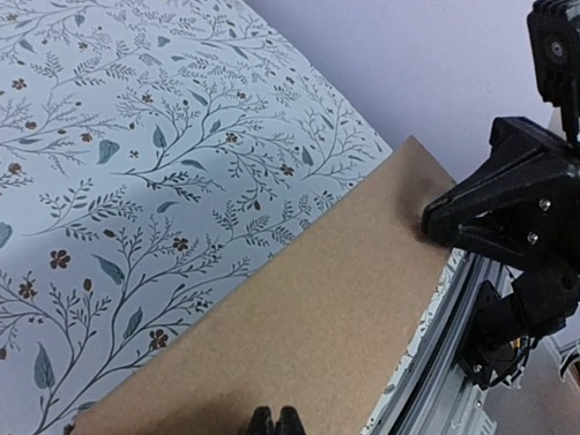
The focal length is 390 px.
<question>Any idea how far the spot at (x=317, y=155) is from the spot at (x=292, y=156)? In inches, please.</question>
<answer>I get 1.8 inches.</answer>
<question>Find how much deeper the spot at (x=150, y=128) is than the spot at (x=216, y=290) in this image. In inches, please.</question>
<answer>That's about 2.3 inches.</answer>
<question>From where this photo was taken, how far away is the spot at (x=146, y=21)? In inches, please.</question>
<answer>19.1 inches.</answer>
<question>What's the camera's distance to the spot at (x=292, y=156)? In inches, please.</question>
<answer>It's about 19.1 inches away.</answer>
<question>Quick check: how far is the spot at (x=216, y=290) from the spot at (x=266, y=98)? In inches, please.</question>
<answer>Around 12.0 inches.</answer>
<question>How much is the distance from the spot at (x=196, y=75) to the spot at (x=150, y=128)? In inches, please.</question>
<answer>5.2 inches</answer>
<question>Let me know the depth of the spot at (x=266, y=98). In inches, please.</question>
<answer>It's roughly 20.7 inches from the lens.</answer>
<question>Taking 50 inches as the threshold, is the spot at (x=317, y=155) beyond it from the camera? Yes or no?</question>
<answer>No.</answer>
